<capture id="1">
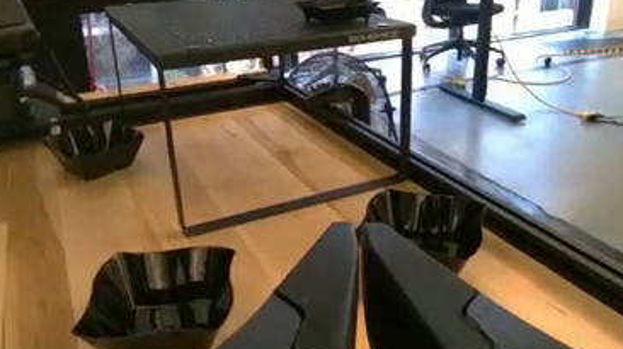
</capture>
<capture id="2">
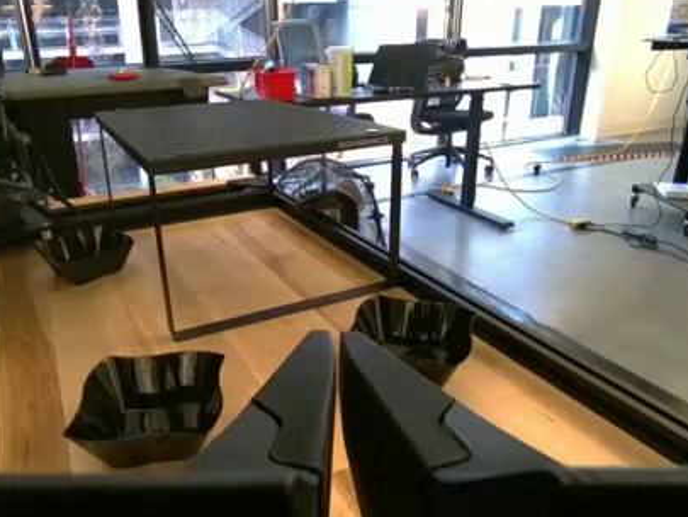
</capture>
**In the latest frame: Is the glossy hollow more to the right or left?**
Left

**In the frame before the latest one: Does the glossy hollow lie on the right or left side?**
Left

